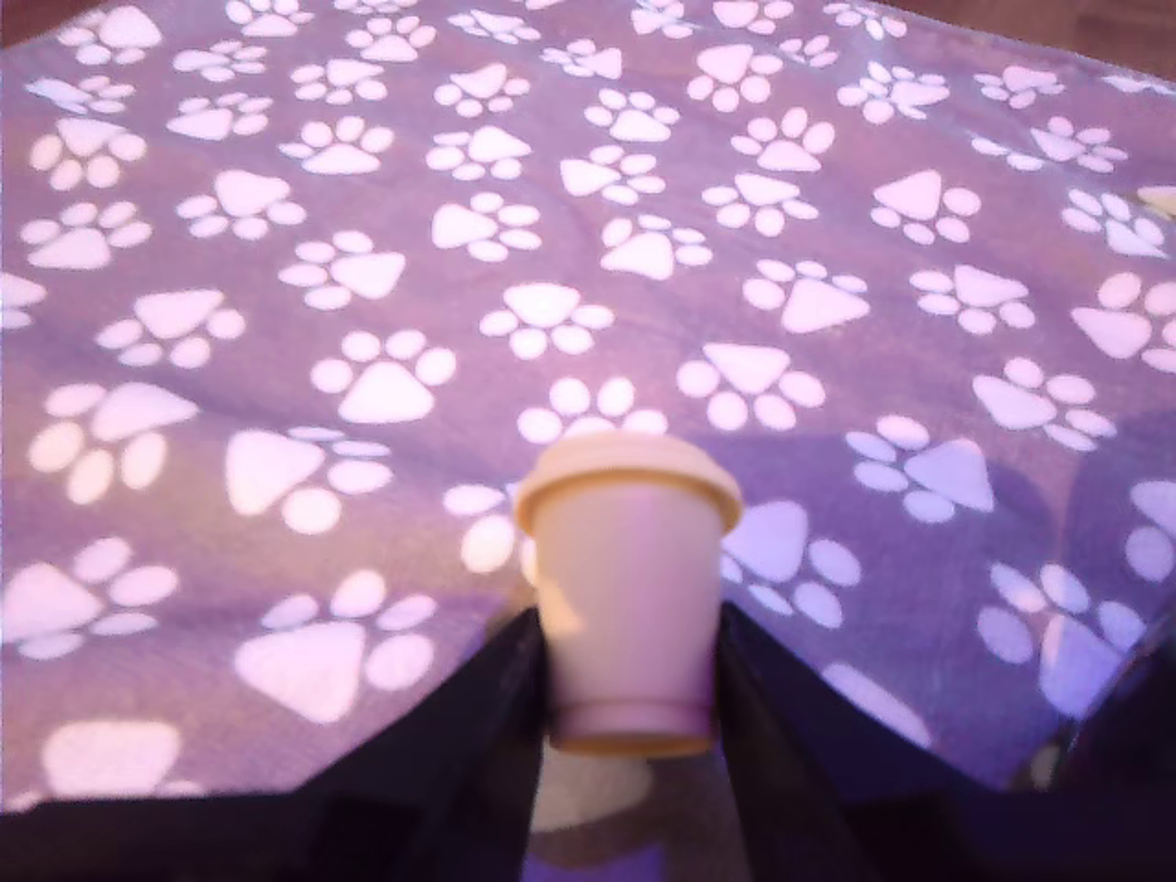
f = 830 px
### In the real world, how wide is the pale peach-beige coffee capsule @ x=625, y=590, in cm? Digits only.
2.6

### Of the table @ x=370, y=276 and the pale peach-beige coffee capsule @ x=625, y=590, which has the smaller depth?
pale peach-beige coffee capsule

